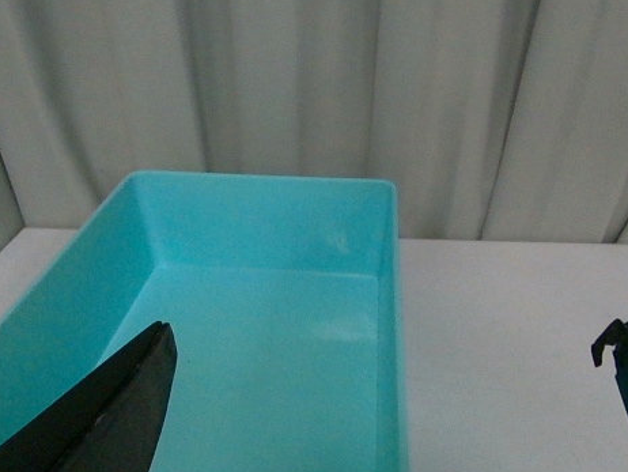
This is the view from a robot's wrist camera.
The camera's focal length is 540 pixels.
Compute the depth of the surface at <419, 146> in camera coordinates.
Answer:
0.512 m
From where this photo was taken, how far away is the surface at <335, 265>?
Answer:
0.523 m
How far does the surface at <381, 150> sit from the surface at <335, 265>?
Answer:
0.119 m
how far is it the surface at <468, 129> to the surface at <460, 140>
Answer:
0.014 m
